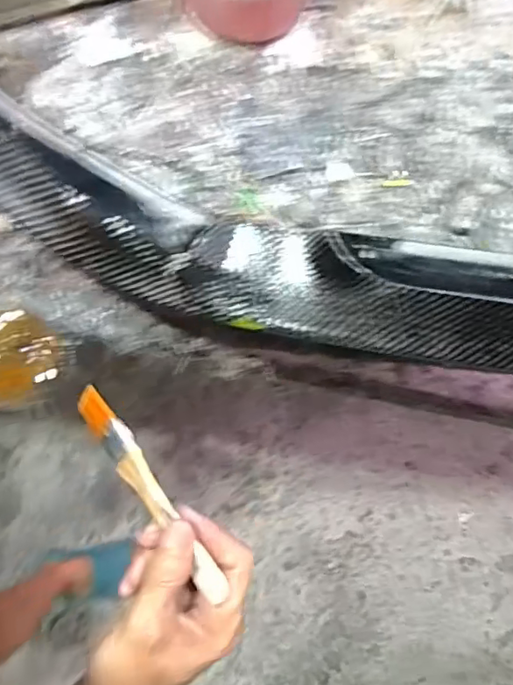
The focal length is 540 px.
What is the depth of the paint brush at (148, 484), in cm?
31.3
